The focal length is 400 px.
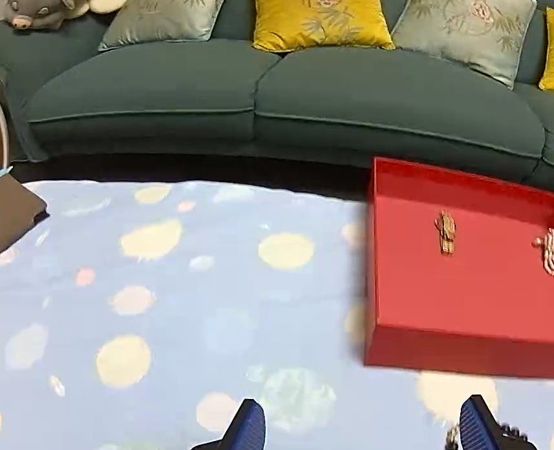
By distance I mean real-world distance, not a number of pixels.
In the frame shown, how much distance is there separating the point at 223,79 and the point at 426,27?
2.165ft

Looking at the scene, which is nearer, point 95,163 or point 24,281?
point 24,281

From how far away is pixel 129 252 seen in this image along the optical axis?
37.4 cm

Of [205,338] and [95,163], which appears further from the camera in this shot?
[95,163]

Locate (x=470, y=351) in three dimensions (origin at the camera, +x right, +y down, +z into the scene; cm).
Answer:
(13.1, 8.4, 24.0)

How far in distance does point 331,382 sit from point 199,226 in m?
0.212

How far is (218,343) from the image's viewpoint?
0.290 m

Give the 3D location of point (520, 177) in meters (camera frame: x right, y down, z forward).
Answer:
(0.607, -0.147, 0.888)

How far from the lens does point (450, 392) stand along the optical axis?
0.811ft

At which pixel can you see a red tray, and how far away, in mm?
[491,355], 239 mm

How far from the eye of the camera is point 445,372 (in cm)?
26.0

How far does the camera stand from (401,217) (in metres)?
0.417

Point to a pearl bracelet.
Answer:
(551,255)

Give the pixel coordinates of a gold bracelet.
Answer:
[447,234]

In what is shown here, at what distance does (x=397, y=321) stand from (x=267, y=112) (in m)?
0.708

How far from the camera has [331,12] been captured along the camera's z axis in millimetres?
1095

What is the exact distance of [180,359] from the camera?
0.277 metres

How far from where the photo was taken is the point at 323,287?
33.4 centimetres

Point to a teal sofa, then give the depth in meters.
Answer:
(362, 92), 0.877 meters

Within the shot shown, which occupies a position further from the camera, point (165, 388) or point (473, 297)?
point (473, 297)

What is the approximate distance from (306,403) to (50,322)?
0.763ft
